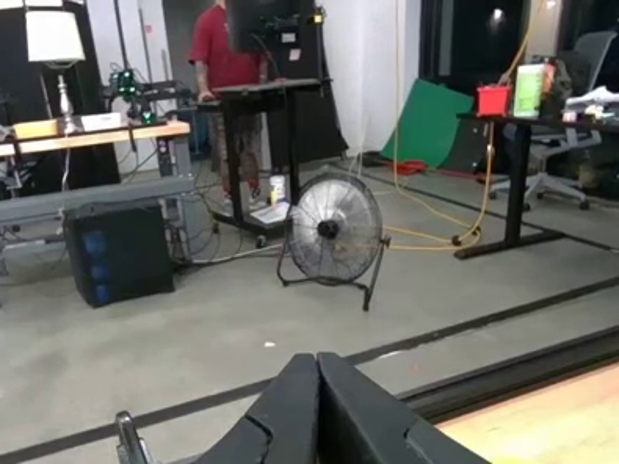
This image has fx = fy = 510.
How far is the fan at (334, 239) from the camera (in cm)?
236.6
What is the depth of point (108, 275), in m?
2.501
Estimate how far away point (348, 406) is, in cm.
7.8
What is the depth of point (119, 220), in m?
2.421
